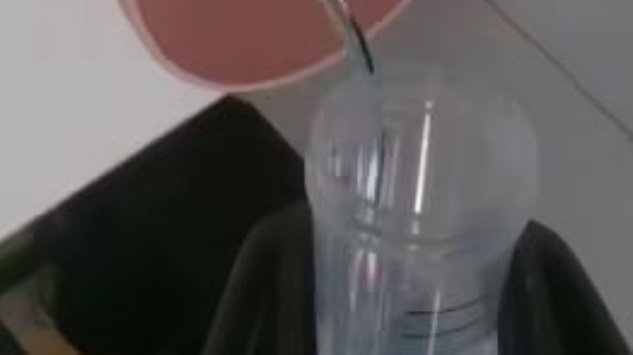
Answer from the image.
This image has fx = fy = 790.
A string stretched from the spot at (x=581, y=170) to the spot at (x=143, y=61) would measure 10 in.
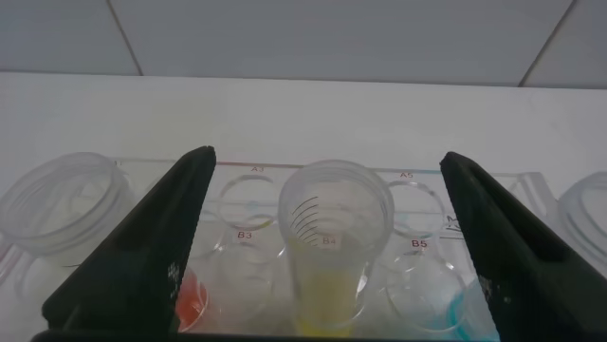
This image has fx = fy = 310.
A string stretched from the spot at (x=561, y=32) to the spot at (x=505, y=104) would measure 3 in.
